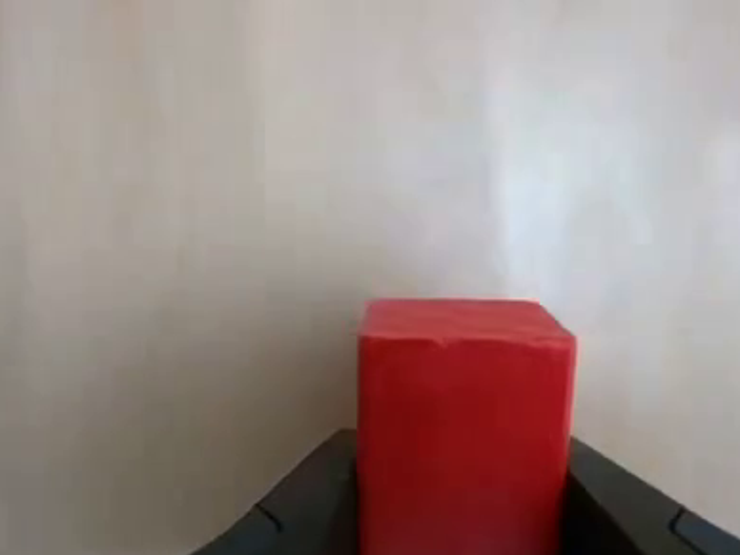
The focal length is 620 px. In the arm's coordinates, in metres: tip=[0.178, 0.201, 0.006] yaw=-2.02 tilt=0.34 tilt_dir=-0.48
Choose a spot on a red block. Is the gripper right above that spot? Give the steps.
Red block: at (466, 361)
Where the gripper would land: (450, 452)
Gap right in the image ≈ -0.001 m
Gap up in the image ≈ 0.017 m
Image right, in the arm's axes = (cos(yaw), sin(yaw)) = (cos(-2.02), sin(-2.02)) = (-0.434, -0.901)
Image up, in the arm's axes = (-sin(yaw), cos(yaw)) = (0.901, -0.434)
Move = gap right × image right + gap up × image up = -0.001 × (-0.434, -0.901) + 0.017 × (0.901, -0.434) = (0.016, -0.006) m
Goal = tip + move = (0.178, 0.201) + (0.016, -0.006) = (0.194, 0.195) m
Length of the move = √(0.016² + (-0.006)²) = 0.017 m
Lined up (within 0.02 m)? 0.017 < 0.02, so yes
